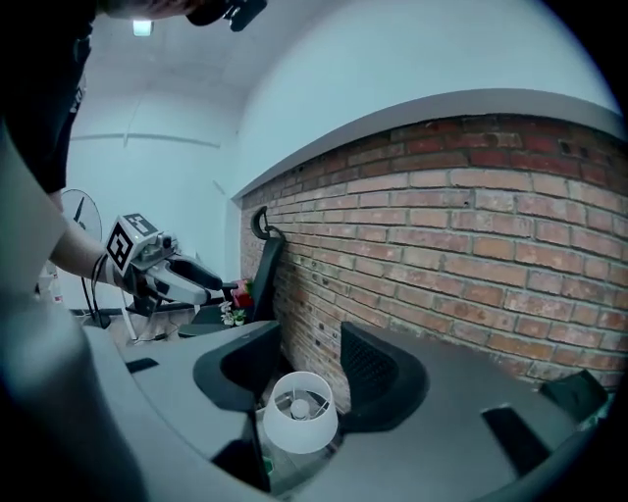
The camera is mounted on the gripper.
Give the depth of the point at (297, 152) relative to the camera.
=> 617mm.
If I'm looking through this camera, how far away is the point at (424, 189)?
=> 363mm.
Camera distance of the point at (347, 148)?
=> 563mm.
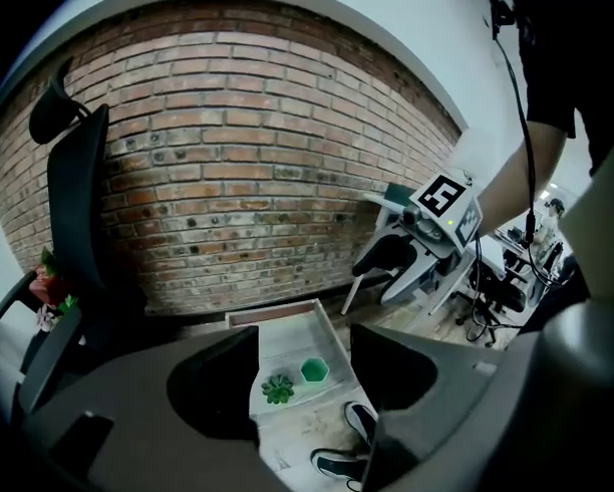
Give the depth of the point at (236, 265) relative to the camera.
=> 654mm.
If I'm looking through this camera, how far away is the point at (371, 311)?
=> 1018mm.
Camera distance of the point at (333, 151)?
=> 557mm.
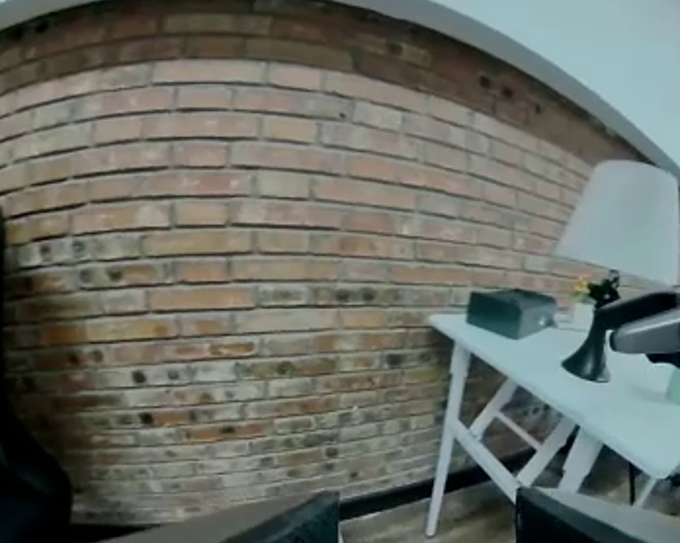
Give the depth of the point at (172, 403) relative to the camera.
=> 693mm.
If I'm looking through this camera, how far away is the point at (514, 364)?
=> 440mm.
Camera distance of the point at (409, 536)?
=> 732mm.
